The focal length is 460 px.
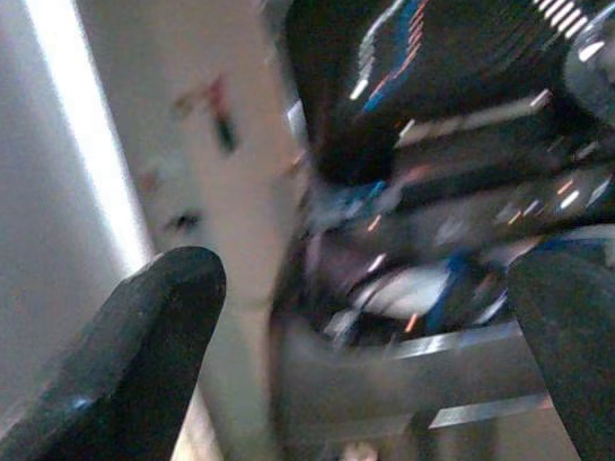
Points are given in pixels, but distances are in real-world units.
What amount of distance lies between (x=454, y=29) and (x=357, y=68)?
13.9 cm

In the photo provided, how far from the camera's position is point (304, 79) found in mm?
638

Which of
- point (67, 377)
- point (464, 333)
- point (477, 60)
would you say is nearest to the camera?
point (67, 377)

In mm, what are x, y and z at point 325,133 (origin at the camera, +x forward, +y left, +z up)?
(633, -27, 135)

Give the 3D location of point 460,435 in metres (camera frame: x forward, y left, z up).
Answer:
(0.307, -0.107, -0.143)

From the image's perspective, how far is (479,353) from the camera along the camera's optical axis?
0.30m

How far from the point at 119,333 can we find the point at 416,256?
2.082 feet

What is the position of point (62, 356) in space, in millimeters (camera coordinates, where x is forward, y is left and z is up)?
(63, 33, -17)

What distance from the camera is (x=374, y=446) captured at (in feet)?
1.05

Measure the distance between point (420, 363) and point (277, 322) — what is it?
0.12m

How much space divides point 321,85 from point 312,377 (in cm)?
42.9

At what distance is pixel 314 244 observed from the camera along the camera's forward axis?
58.7cm

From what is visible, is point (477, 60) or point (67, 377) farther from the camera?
point (477, 60)

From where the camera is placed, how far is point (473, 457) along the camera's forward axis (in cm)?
30.8

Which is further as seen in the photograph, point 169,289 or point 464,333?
point 464,333

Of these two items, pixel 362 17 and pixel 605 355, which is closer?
pixel 605 355

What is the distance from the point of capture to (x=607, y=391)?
0.217 ft

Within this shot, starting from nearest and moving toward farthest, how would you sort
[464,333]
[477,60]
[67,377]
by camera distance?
1. [67,377]
2. [464,333]
3. [477,60]

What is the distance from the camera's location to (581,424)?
0.07 m

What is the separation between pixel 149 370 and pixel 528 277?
0.241 feet

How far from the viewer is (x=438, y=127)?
624 millimetres

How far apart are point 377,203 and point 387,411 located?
383mm

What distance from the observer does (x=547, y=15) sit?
1.898ft
